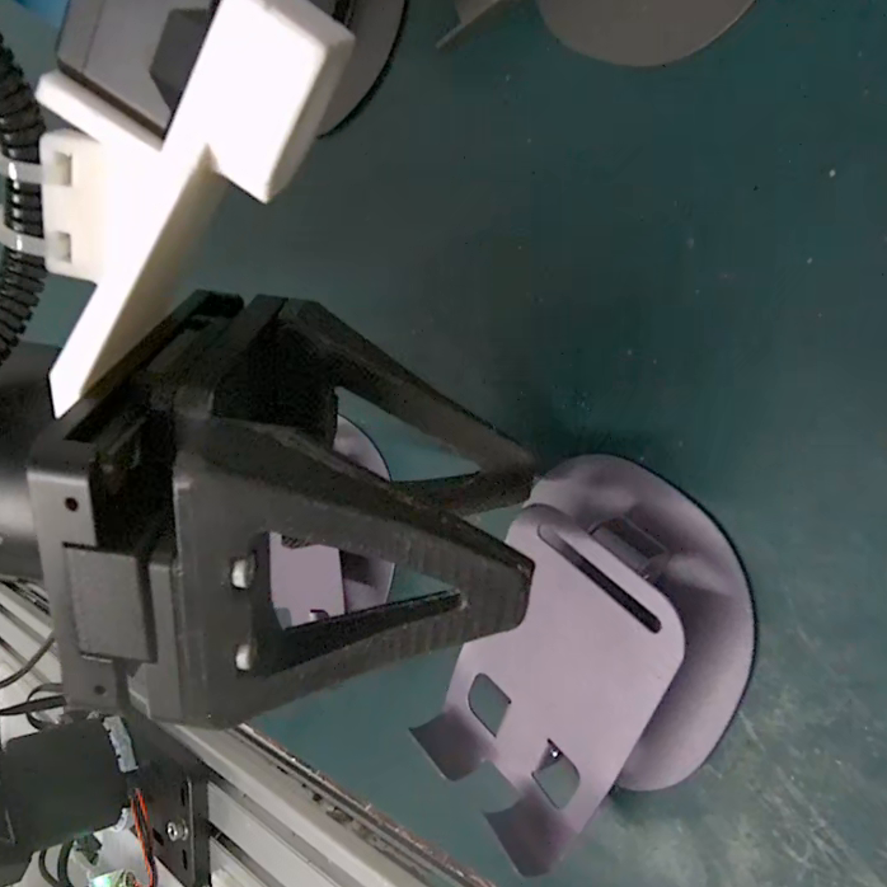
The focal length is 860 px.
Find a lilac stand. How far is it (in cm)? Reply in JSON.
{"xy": [592, 700], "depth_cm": 22.9}
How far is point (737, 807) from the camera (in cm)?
21.9
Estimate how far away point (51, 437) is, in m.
0.17
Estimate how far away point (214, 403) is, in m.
0.18
